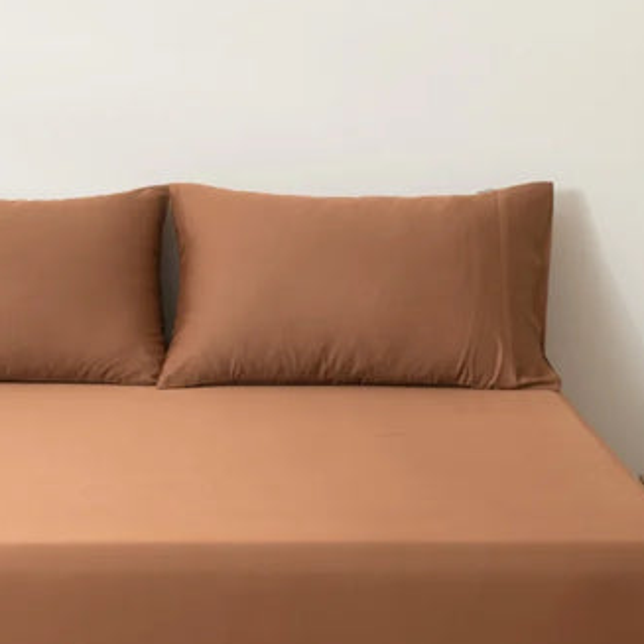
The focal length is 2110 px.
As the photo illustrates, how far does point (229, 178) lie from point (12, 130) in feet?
1.43

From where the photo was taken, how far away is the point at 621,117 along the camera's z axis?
4.17m

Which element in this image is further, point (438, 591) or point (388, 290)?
point (388, 290)

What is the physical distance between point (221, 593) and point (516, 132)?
1.59 metres

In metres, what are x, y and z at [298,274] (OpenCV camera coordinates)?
(-0.04, -0.09, 3.90)

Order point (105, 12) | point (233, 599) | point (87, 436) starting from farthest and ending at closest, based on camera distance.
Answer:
point (105, 12)
point (87, 436)
point (233, 599)

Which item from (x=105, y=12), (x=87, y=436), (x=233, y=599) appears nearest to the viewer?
(x=233, y=599)

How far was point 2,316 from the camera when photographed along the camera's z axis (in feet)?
12.7

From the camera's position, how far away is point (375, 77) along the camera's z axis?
4.14 metres

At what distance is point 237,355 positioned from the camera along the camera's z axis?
153 inches

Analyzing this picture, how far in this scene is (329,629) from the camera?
286 cm

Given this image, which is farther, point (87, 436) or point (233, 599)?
point (87, 436)

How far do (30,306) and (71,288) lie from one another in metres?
0.08

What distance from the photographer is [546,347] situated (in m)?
4.25

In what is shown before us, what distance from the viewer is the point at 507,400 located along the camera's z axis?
12.5ft

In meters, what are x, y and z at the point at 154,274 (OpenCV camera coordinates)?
(-0.32, -0.09, 4.02)

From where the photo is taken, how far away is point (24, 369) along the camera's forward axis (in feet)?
12.7

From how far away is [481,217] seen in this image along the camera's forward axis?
13.1 feet

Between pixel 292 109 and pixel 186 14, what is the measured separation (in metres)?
0.28

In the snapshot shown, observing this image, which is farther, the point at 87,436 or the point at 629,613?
the point at 87,436

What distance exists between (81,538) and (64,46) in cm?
148

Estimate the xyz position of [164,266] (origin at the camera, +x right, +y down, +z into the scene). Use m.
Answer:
(-0.31, -0.11, 4.16)

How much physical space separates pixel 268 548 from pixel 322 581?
0.09 meters
